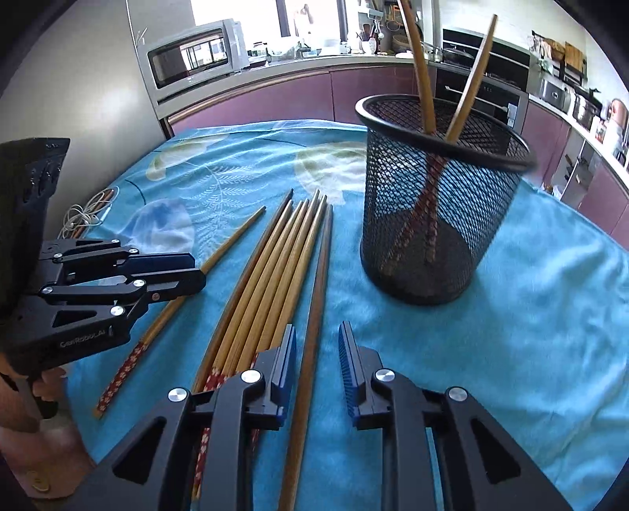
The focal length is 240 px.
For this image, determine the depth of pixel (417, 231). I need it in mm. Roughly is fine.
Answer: 101 millimeters
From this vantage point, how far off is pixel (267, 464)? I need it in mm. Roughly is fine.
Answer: 89 millimeters
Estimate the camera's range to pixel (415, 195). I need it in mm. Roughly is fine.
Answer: 90 millimeters
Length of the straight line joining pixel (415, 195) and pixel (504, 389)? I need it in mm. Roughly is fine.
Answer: 118 millimeters
